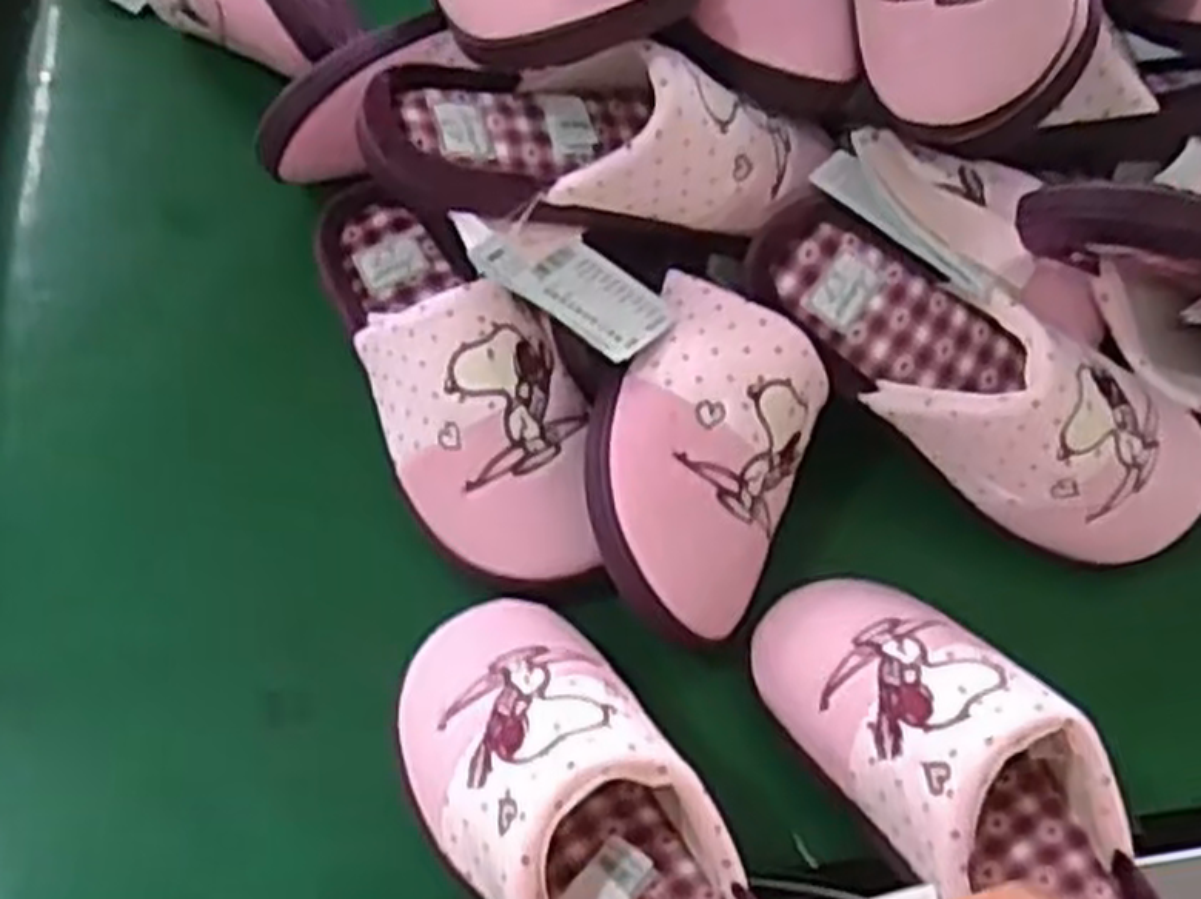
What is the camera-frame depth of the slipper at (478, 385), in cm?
55.7
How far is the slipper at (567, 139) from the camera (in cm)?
55.1
